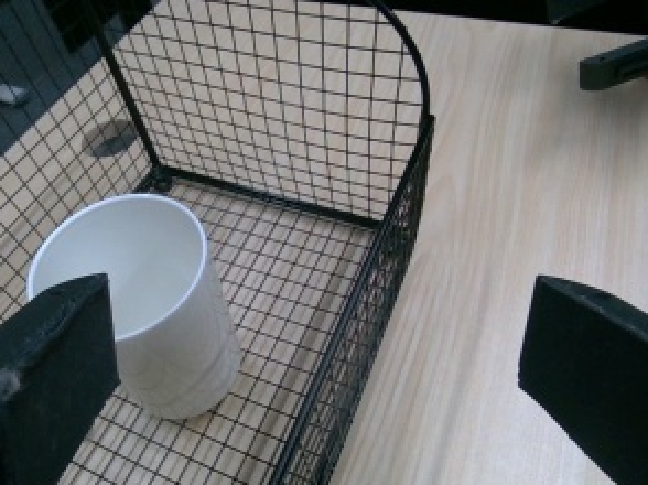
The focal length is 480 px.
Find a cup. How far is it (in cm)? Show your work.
Location: (133, 239)
Edges: (70, 217), (234, 374)
Apparent size = √((234 - 70)² + (374 - 217)²) = 227 px
True size ≈ 11.1 cm
Depth = focal length × true size / apparent size = 480 × 11.1 / 227 = 23.5 cm
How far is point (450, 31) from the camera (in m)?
0.445
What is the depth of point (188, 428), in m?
0.255
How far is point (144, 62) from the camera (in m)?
0.483
